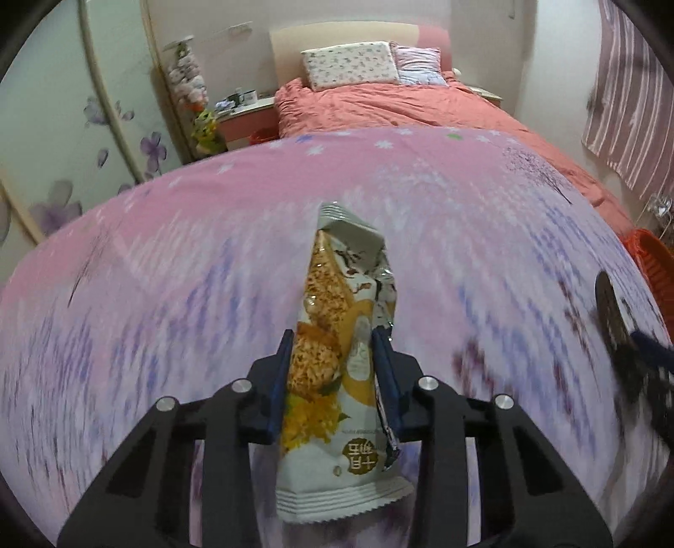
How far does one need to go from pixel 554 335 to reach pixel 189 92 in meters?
2.174

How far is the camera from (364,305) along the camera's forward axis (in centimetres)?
10.5

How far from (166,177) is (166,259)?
0.185 metres

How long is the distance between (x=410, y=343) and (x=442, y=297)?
3.5 centimetres

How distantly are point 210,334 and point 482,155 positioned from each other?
1.054 feet

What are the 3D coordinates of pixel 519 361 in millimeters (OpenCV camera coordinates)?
(99, 46, 108)

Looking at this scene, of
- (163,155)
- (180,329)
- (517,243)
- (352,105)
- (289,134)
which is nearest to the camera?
(180,329)

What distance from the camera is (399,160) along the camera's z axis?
0.237 m

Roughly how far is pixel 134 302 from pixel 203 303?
70 mm

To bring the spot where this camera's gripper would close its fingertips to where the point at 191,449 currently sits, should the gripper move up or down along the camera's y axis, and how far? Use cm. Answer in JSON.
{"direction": "down", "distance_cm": 1.9}

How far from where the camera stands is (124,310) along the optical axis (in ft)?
0.494

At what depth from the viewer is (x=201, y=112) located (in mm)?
1480

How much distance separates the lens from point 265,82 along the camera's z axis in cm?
156.2

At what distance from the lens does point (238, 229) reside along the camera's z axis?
190 mm

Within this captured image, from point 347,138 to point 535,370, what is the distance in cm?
29.5

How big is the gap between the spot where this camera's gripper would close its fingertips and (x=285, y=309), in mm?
34

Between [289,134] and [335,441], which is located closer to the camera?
[335,441]

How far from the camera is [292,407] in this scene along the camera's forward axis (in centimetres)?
7.8

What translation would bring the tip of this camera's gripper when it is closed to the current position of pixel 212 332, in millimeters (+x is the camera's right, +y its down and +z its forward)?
(-71, -2, 5)

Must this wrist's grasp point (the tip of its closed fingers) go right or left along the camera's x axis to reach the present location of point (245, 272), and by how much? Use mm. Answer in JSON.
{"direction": "left", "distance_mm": 58}

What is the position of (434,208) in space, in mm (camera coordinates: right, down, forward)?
(77, -52, 187)

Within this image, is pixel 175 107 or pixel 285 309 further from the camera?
pixel 175 107

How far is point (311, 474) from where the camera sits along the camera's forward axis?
63 millimetres

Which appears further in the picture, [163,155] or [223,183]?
[163,155]

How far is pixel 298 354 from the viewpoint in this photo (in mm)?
89

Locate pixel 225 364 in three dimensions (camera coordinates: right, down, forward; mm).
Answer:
(-59, 48, 124)

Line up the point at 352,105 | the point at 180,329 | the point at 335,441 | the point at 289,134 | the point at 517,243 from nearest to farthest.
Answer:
the point at 335,441
the point at 180,329
the point at 517,243
the point at 289,134
the point at 352,105
